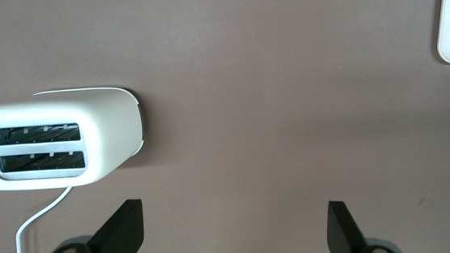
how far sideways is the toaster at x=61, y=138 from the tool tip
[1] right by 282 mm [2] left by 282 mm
2

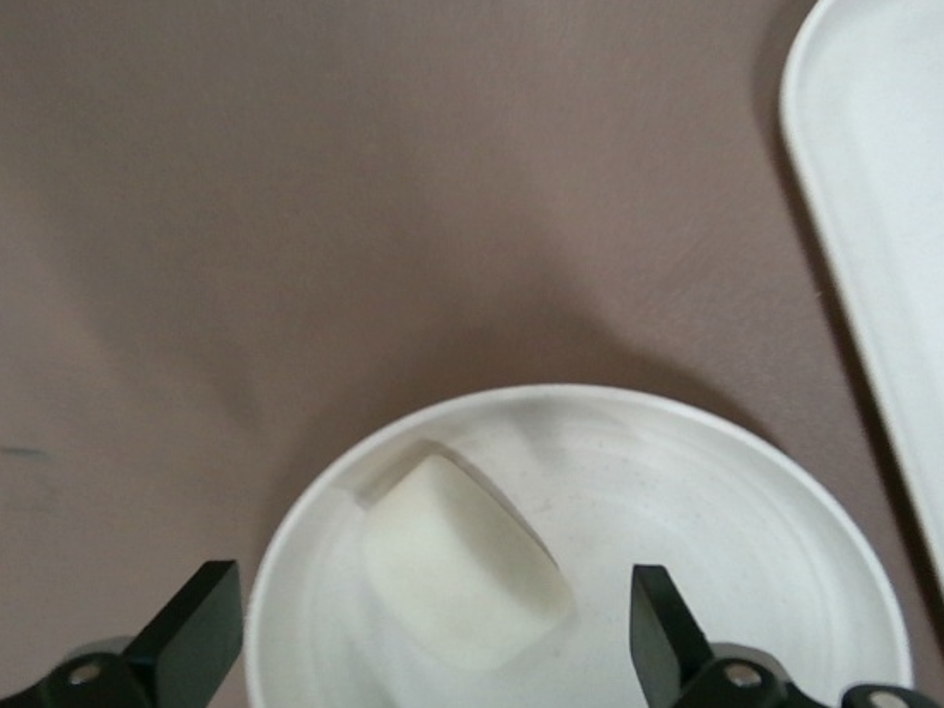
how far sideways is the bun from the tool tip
right by 6 mm

